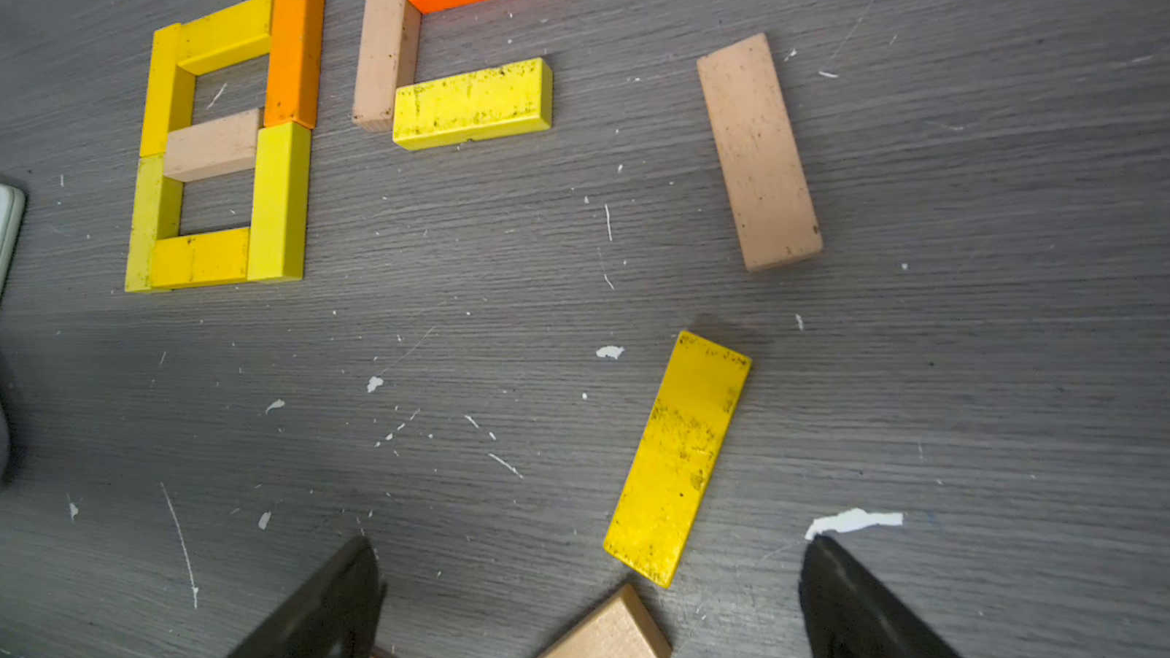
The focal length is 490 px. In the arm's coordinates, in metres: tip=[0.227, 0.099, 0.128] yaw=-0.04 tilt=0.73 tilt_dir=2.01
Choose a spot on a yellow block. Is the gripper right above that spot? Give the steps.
Yellow block: at (677, 457)
Going straight down, the gripper lands at: (707, 464)
Error right in the image ~ -0.012 m
Error up in the image ~ 0.002 m
Image right, in the arm's axes = (cos(yaw), sin(yaw)) = (cos(-0.04), sin(-0.04)) = (0.999, -0.040)
Image up, in the arm's axes = (-sin(yaw), cos(yaw)) = (0.040, 0.999)
Move = error right * image right + error up * image up = -0.012 * (0.999, -0.040) + 0.002 * (0.040, 0.999) = (-0.012, 0.002) m
New position = tip + move = (0.227, 0.099) + (-0.012, 0.002) = (0.215, 0.101) m
Distance to move = sqrt((-0.012)**2 + 0.002**2) = 0.012 m
Lined up (within 0.02 m)? 0.012 < 0.02, so yes
